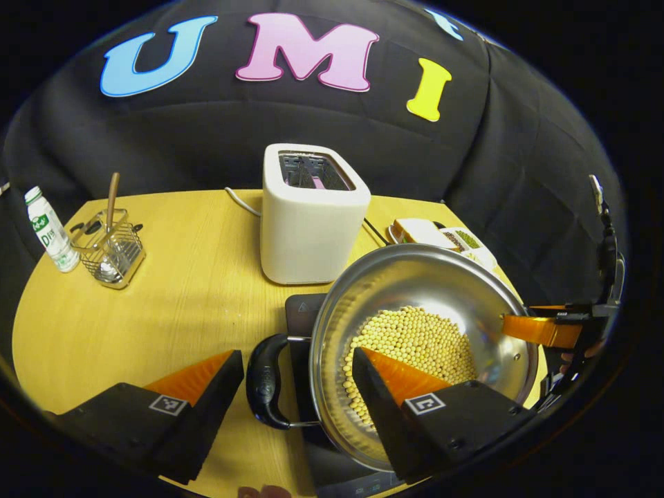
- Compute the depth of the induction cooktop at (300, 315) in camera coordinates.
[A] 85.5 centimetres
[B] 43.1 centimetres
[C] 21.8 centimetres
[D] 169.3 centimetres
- C
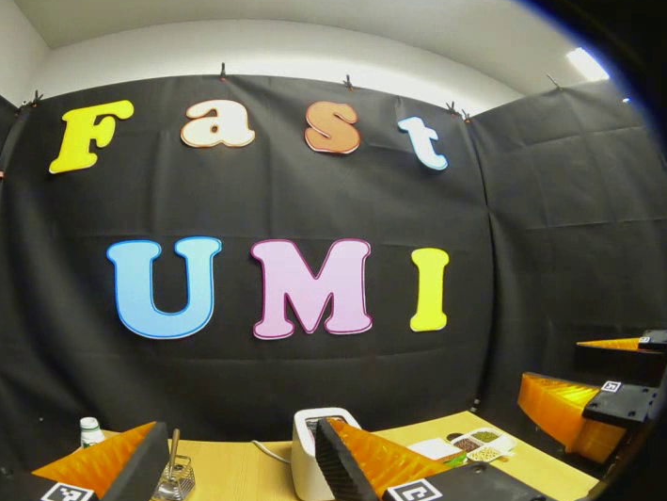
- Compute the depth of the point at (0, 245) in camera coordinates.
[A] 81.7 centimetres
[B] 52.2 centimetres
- B
